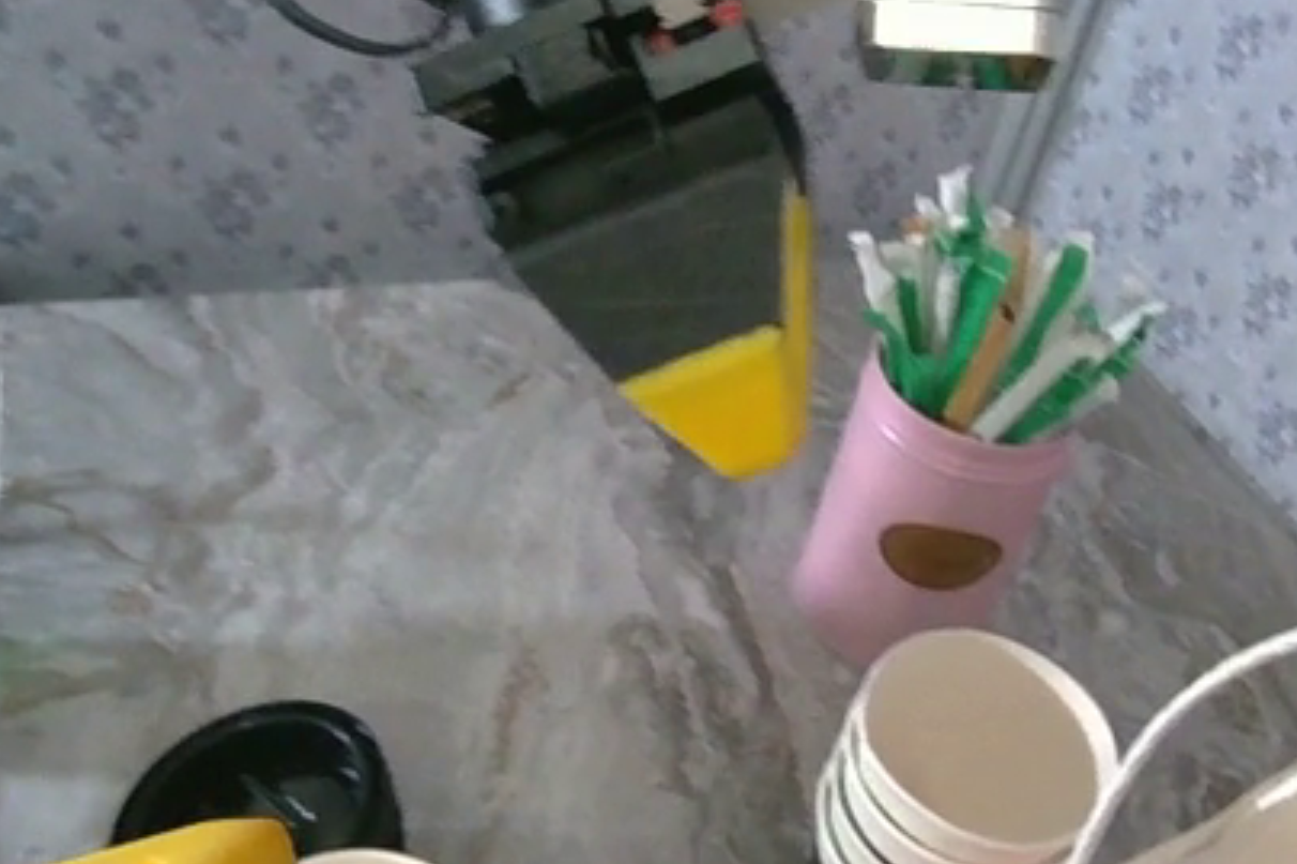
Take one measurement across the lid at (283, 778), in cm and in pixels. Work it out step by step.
Real span ≈ 8.6 cm
Opposite edges: (142, 778), (390, 778)
Span in pixels = 390 − 142 = 248 px
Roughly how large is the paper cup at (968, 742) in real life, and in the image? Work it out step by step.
Real span ≈ 8.6 cm
Opposite edges: (868, 684), (1090, 814)
Span in pixels = √((1090 − 868)² + (814 − 684)²) = 257 px
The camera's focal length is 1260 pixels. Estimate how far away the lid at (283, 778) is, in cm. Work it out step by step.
Depth = focal length × real span / span in pixels = 1260 × 8.6 / 248 = 43.7 cm
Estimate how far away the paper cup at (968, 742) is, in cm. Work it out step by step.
Depth = focal length × real span / span in pixels = 1260 × 8.6 / 257 = 42.2 cm
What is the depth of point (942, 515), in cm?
56.7
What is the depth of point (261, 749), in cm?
44.8
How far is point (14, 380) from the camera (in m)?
0.654
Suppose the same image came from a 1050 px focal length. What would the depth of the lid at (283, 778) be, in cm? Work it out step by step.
Depth = focal length × real span / span in pixels = 1050 × 8.6 / 248 = 36.4 cm
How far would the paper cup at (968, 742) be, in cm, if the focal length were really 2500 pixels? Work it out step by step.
Depth = focal length × real span / span in pixels = 2500 × 8.6 / 257 = 83.7 cm
